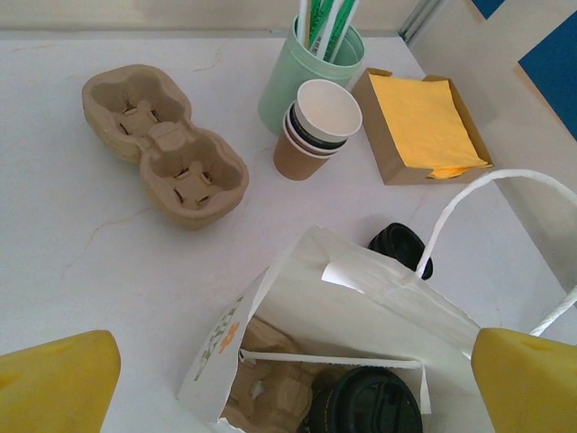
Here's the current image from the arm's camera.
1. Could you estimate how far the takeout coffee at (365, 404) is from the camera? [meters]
about 0.297 meters
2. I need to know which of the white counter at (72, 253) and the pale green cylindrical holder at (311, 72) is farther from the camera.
the pale green cylindrical holder
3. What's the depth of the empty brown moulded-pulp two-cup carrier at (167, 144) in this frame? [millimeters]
about 397 millimeters
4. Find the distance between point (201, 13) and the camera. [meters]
about 0.600 meters
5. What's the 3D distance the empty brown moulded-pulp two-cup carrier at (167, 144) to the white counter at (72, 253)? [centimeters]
about 15.8 centimeters
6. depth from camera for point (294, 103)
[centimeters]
about 43.4 centimeters
